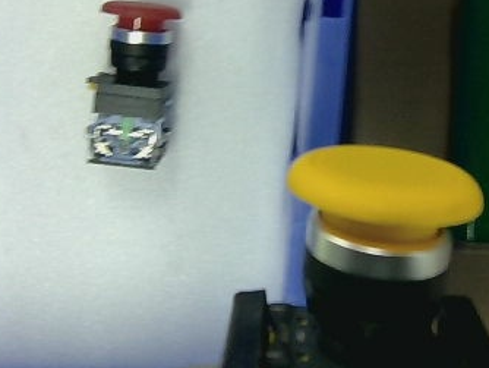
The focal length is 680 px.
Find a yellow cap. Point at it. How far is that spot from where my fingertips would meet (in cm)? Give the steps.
Where the fingertips would meet: at (362, 333), depth ≈ 16.0 cm
Yellow cap: at (388, 195), depth ≈ 13.1 cm
Forward = object depth − fingertip depth = 13.1 − 16.0 = -2.9 cm
Right of the fingertips ≈ 0.3 cm
Down from the fingertips ≈ -3.7 cm
Distance = √(forward² + right² + down²) = √((-2.9)² + 0.3² + (-3.7)²) = 4.7 cm
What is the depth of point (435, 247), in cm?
13.2
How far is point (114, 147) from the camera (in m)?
0.331
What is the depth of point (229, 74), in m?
0.354
